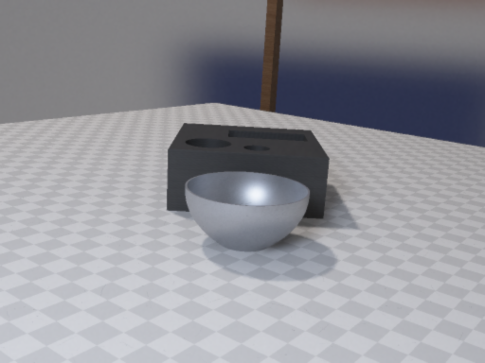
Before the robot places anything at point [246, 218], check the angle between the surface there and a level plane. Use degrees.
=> 79°
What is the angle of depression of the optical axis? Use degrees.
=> 15°
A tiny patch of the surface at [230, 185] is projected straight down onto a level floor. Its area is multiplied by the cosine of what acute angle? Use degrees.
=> 77°
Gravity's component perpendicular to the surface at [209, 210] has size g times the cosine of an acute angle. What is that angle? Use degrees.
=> 82°
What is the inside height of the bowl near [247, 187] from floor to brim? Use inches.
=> 1.5 inches
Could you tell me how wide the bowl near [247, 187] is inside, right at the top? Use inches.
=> 3.7 inches
